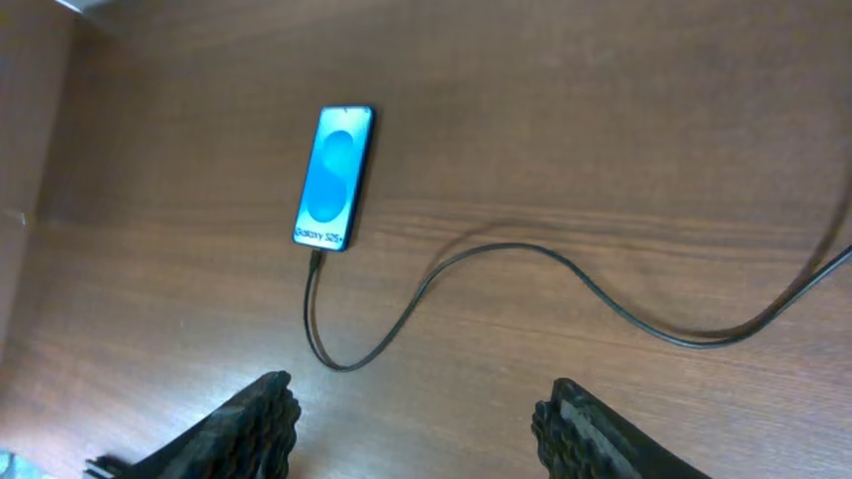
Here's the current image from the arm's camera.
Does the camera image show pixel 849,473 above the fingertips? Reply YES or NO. NO
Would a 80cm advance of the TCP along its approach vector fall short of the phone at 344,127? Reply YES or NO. NO
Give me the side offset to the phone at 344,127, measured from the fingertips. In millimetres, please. 89 to the left
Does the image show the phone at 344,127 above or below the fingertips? above
